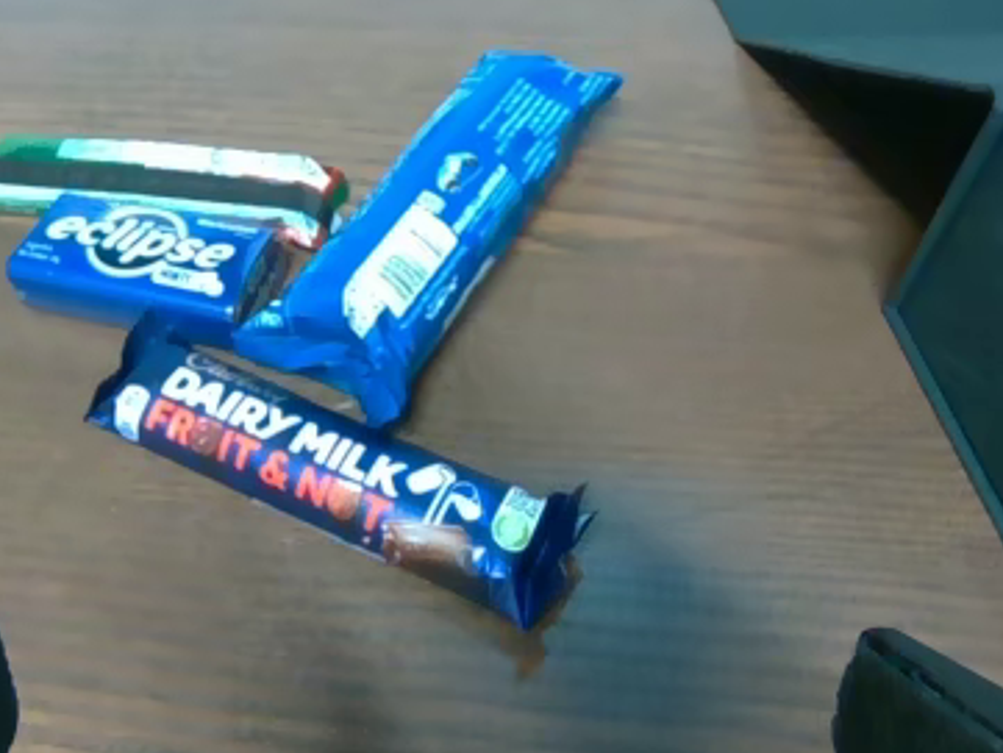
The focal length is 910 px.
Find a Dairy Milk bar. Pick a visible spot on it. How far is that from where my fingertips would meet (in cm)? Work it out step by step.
Where the fingertips would meet: at (408, 677), depth ~ 9.5 cm
Dairy Milk bar: at (343, 482), depth ~ 23.6 cm
Ahead = object depth - fingertip depth = 23.6 - 9.5 = 14.1 cm
Right of the fingertips ~ -1.9 cm
Down from the fingertips ~ -0.1 cm
Total distance = sqrt(ahead**2 + right**2 + down**2) = sqrt(14.1**2 + (-1.9)**2 + (-0.1)**2) = 14.2 cm
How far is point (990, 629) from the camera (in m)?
0.227
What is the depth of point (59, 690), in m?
0.218
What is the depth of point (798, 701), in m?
0.215
